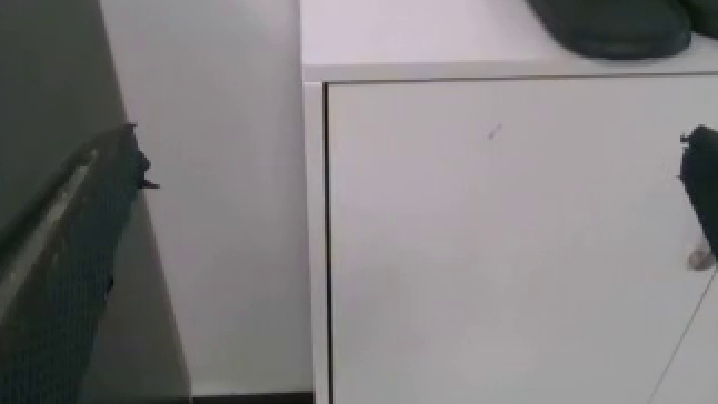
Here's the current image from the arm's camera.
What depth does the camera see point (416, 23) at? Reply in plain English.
I'd estimate 32.1 cm.
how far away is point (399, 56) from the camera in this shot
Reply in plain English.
Approximately 30.0 cm.
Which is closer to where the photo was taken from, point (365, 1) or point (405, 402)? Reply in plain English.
point (365, 1)
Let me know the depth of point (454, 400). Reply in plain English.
Around 47.8 cm.
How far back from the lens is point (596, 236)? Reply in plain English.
38.0 cm.
